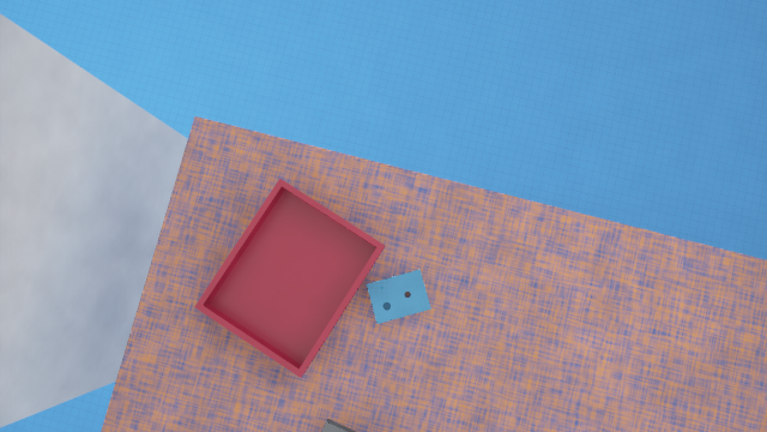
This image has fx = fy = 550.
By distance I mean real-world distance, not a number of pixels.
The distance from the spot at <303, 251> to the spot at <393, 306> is 6.2 inches.
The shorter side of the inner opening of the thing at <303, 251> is 6.5 inches.
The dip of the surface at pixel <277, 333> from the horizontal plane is 0°.
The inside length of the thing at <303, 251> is 8.0 inches.
